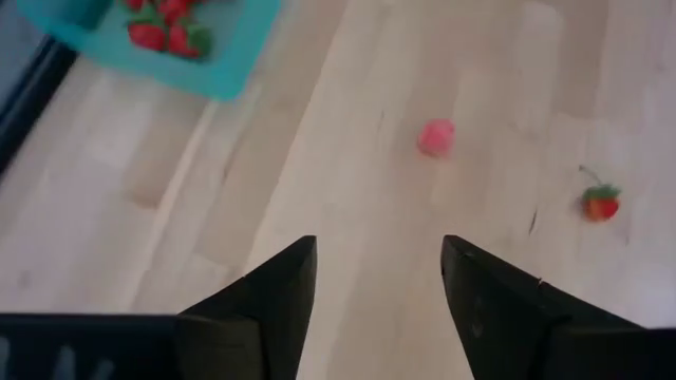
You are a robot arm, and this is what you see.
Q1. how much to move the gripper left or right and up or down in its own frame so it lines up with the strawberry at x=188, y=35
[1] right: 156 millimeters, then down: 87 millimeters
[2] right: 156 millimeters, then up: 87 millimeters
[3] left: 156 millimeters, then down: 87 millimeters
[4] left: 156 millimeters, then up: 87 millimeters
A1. 4

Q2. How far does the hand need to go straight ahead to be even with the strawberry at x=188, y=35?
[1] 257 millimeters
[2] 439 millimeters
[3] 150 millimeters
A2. 1

